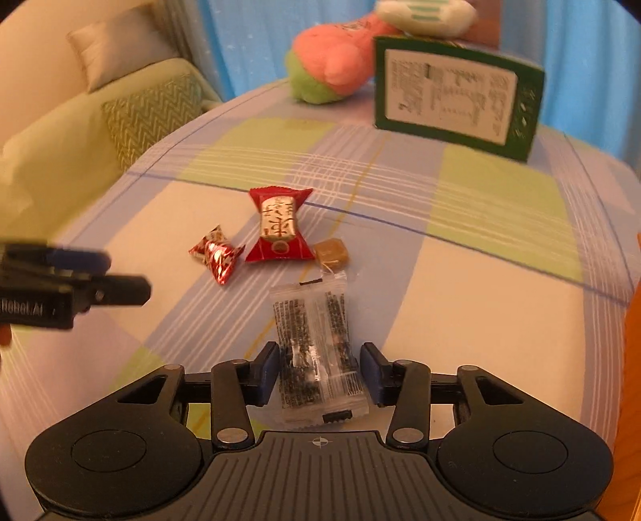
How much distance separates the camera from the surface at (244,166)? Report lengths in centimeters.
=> Looks like 31.2 cm.
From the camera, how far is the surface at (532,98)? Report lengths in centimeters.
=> I'd say 22.2 cm.
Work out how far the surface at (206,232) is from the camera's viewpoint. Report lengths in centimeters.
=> Its depth is about 24.8 cm.
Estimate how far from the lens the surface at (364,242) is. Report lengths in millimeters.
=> Somewhere near 223 mm.
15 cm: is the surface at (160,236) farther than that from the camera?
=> yes
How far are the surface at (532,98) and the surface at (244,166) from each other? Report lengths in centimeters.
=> approx 33.7 cm
